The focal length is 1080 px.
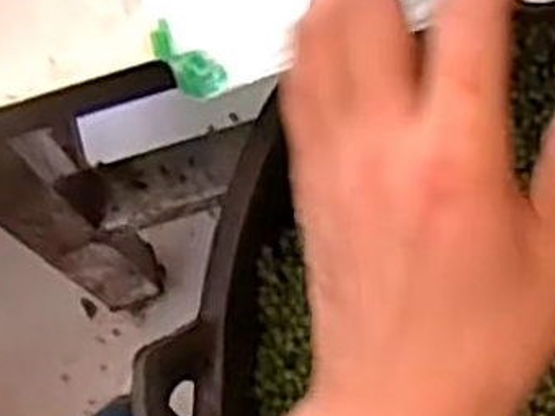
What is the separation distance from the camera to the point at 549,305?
0.285 metres

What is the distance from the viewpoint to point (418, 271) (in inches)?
10.82

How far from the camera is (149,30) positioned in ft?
1.310

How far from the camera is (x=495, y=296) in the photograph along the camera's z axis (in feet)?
0.904

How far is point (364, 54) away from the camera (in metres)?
0.284

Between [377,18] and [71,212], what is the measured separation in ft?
1.185

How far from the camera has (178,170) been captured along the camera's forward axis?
616 mm

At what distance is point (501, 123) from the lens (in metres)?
0.273

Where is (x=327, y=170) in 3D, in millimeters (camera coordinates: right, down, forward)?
(14, -10, 298)

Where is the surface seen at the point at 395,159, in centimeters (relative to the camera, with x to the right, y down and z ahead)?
(3.0, -1.3, 27.6)

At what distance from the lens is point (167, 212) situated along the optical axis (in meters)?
0.620

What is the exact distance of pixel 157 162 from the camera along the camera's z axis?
0.615 m

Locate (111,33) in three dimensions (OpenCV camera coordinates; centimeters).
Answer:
(-6.2, -6.6, 40.9)
